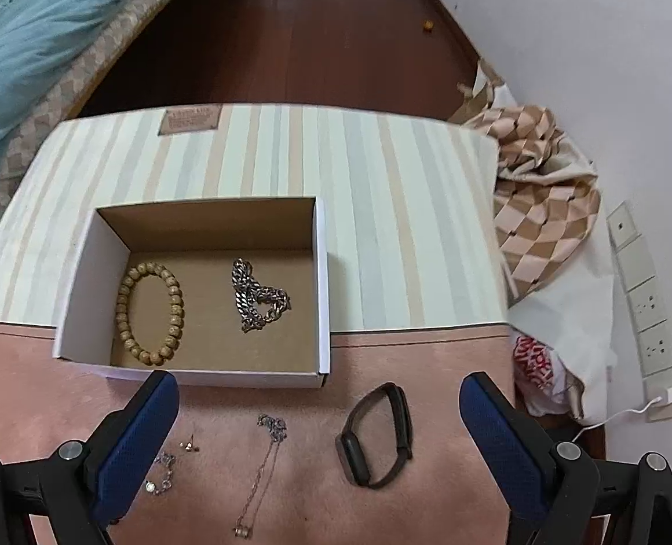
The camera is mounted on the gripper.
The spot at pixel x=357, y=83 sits forty-four inches from the camera.
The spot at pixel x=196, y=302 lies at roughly eleven inches from the camera.
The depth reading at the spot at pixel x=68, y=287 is eight inches.
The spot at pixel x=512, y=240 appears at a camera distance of twenty-five inches.
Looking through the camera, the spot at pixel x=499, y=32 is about thirty-eight inches away.
